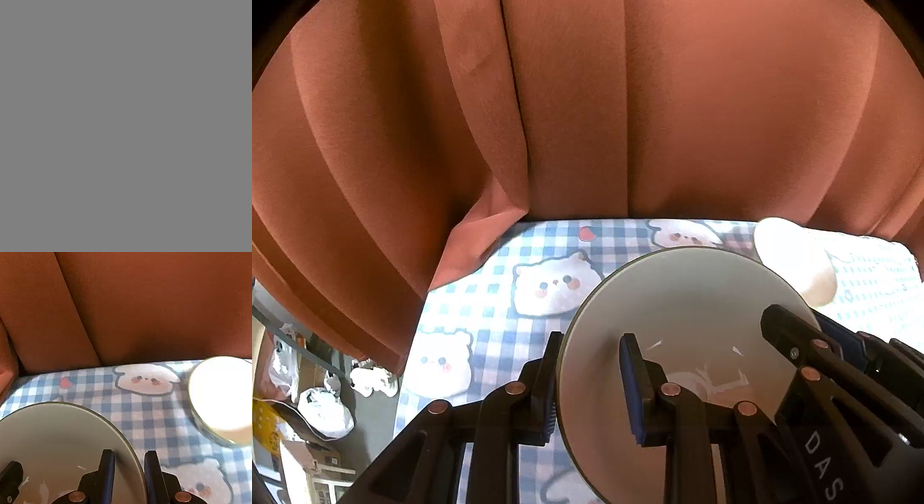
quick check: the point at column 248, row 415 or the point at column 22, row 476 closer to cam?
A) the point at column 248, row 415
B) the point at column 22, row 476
B
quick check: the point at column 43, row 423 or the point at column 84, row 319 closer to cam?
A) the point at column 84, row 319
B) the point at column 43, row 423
B
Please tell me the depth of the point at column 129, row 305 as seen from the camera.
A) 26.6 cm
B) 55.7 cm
A
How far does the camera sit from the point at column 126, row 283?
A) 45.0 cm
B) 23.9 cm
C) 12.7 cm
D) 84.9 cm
B
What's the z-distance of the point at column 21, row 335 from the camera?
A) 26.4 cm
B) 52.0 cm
A
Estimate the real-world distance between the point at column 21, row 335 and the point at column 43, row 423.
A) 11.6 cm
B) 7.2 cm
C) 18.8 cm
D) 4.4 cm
C
